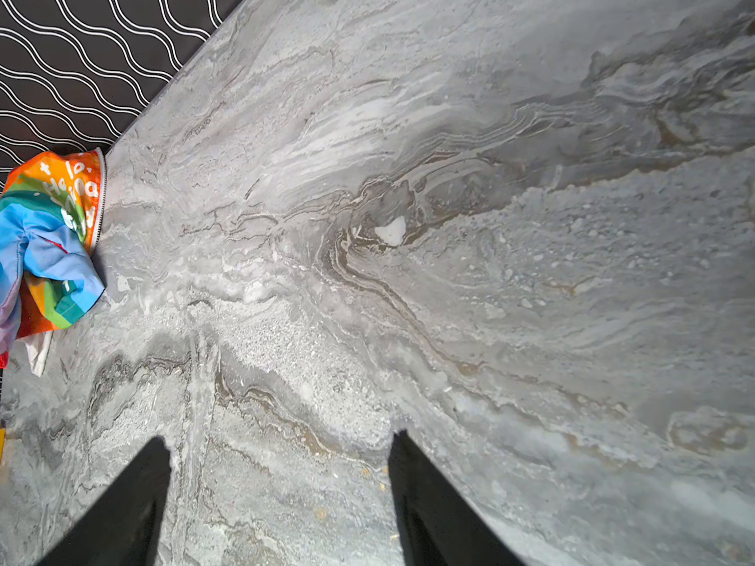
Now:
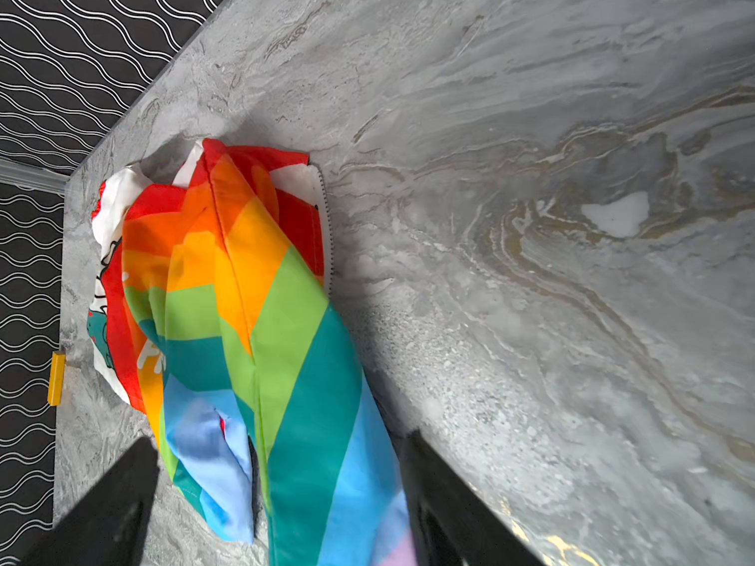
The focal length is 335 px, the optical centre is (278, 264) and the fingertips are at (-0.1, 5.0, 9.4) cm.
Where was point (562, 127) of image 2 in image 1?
[360, 180]
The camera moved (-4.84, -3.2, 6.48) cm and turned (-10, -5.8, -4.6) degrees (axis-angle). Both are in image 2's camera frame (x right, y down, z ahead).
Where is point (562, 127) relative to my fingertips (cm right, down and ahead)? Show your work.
Match in image 1: (360, 180)
Lens distortion: small
With the camera's turn undone = (360, 180) rotated by (10, 5.8, 4.6) degrees = (413, 119)
Parallax in x = 413 - 562 = -149 px
Pixels from centre = 413 - 278 = 135 px
Depth = (focal length · move right - pixels from centre · move ahead) / parallax = (335 · (-4.84) - 135 · 6.48) / (-149) = (-1621.4 - 874.8) / (-149) = -2496.2 / (-149) = 16.8 cm
Right of the camera ≈ 14.3 cm
Down from the camera ≈ -6.5 cm
From the fingertips = (right, down, depth) - fingertips = (14.3, -6.5, 16.8) - (-0.1, 5.0, 9.4) = (14.4, -11.5, 7.4) cm
Between the fingers? no
